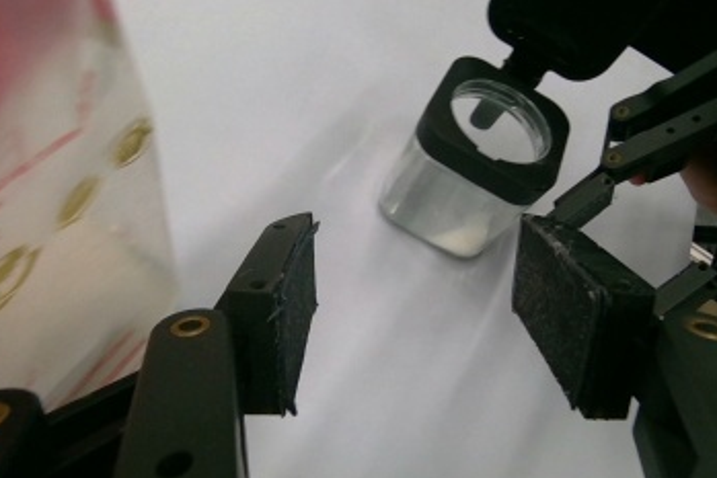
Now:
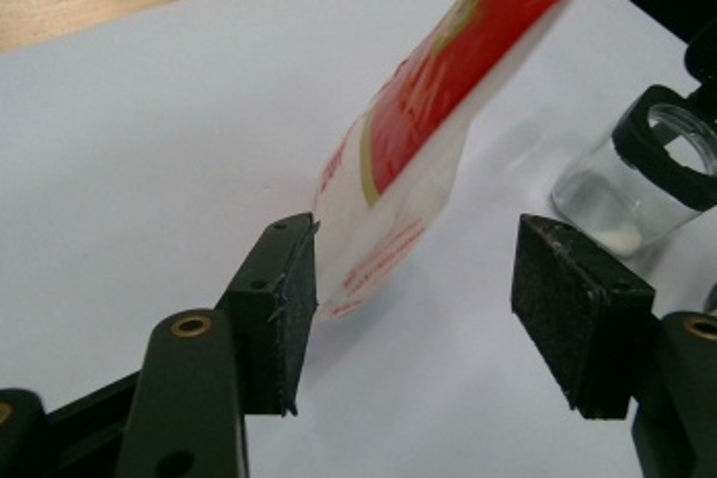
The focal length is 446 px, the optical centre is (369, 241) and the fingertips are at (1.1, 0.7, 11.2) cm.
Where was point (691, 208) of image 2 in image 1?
[515, 204]
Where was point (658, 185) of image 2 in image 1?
[478, 184]
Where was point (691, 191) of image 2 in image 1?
[511, 187]
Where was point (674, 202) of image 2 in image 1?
[497, 199]
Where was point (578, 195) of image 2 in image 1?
[410, 198]
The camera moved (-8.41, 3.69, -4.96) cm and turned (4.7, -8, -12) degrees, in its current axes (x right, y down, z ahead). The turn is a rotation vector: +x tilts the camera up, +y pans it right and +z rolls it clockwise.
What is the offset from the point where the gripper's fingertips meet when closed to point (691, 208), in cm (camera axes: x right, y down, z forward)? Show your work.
In image 1: (515, 204)
Lens distortion: small
Corrected for the turn = (515, 204) rotated by (-4.7, 8, 12) degrees = (588, 279)
Parallax in x = 588 - 691 = -103 px
Pixels from centre = 588 - 369 = 219 px
Depth = (focal length × move right - pixels from centre × move ahead) / parallax = (446 × (-8.41) - 219 × (-4.96)) / (-103) = (-3750.86 - (-1086.24)) / (-103) = -2664.62 / (-103) = 25.9 cm
Right of the camera ≈ 18.9 cm
Down from the camera ≈ -1.9 cm
Offset = (right, down, depth) - fingertips = (18.9, -1.9, 25.9) - (1.1, 0.7, 11.2) = (17.8, -2.6, 14.7) cm
Between the fingers? no
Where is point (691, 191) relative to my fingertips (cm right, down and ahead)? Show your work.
In image 1: (511, 187)
Lens distortion: small
Corrected for the turn = (511, 187) rotated by (-4.7, 8, 12) degrees = (587, 261)
Parallax in x = 587 - 691 = -104 px
Pixels from centre = 587 - 369 = 218 px
Depth = (focal length × move right - pixels from centre × move ahead) / parallax = (446 × (-8.41) - 218 × (-4.96)) / (-104) = (-3750.86 - (-1081.28)) / (-104) = -2669.58 / (-104) = 25.7 cm
Right of the camera = (x - centre x) × depth / focal length = (691 - 369) × 25.7 / 446 = 18.6 cm
Down from the camera = (y - centre y) × depth / focal length = (191 - 241) × 25.7 / 446 = -2.9 cm
Offset = (right, down, depth) - fingertips = (18.6, -2.9, 25.7) - (1.1, 0.7, 11.2) = (17.5, -3.6, 14.5) cm
Between the fingers? no
